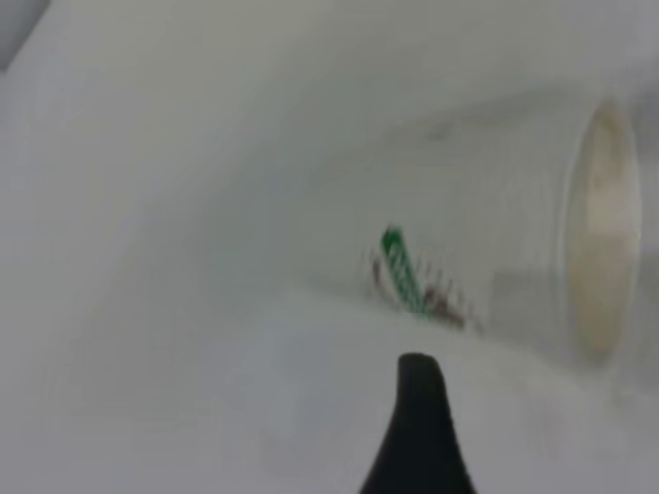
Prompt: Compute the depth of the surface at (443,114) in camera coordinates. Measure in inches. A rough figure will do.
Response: ~12 in

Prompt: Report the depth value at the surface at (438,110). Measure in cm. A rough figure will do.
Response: ~30 cm

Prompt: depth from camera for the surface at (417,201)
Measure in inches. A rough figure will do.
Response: ~12 in

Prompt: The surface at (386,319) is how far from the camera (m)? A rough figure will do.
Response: ~0.33 m

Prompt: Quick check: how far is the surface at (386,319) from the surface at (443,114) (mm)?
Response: ~108 mm

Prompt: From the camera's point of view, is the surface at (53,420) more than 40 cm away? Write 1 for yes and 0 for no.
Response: 1

